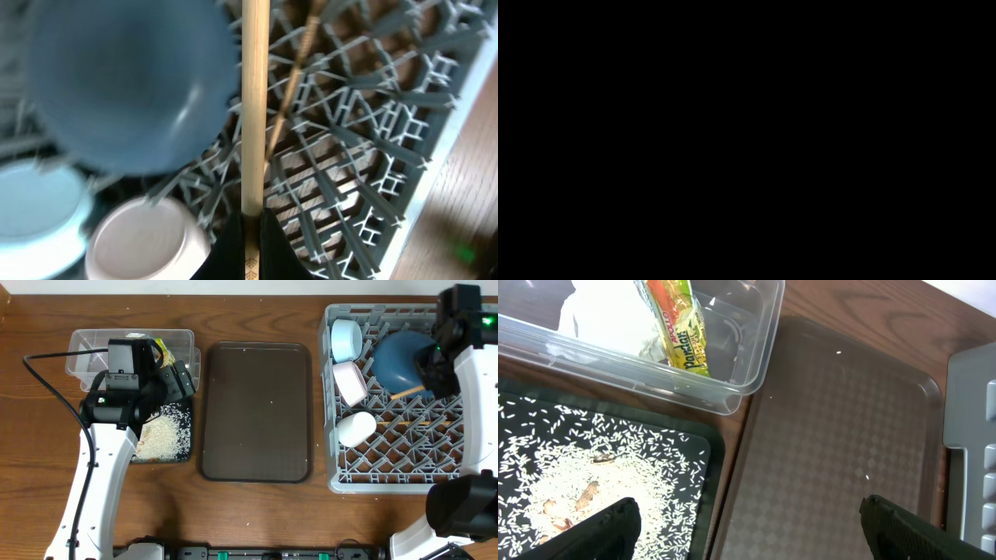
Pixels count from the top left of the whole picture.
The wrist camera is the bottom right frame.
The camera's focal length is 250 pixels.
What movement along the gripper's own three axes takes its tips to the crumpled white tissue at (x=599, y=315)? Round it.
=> 16 cm to the left; 6 cm up; 22 cm forward
